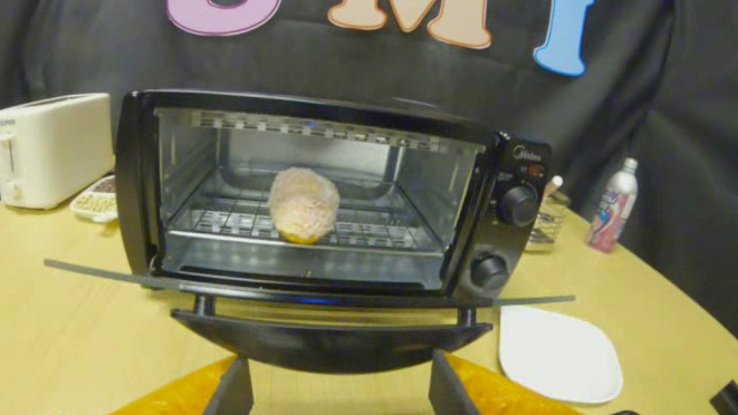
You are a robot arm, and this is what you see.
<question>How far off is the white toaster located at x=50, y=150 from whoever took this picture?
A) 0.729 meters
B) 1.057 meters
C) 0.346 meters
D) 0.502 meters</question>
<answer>C</answer>
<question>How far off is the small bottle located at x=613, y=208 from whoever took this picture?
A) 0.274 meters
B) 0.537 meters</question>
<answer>B</answer>
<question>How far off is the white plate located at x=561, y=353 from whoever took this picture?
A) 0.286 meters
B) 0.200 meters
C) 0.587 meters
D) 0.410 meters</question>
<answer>A</answer>
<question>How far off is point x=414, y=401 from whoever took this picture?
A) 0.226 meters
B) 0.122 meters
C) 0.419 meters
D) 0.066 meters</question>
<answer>A</answer>
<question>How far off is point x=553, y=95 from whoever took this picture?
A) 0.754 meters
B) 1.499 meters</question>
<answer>A</answer>
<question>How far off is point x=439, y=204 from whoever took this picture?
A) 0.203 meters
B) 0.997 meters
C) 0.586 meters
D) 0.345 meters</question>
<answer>D</answer>
